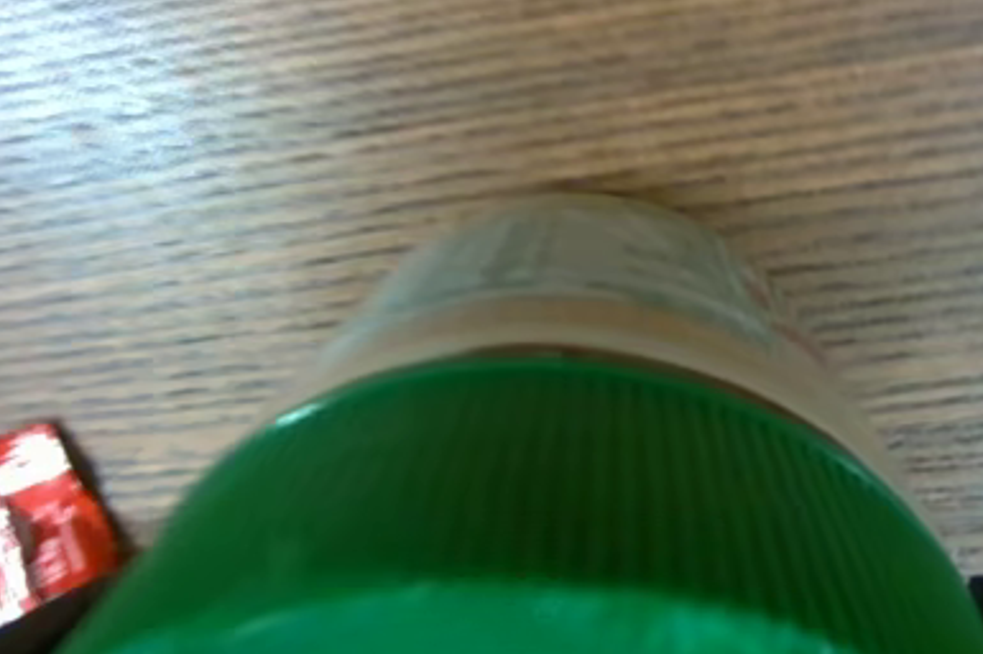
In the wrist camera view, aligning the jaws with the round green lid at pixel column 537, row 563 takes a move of 0.1cm left and 3.6cm up.
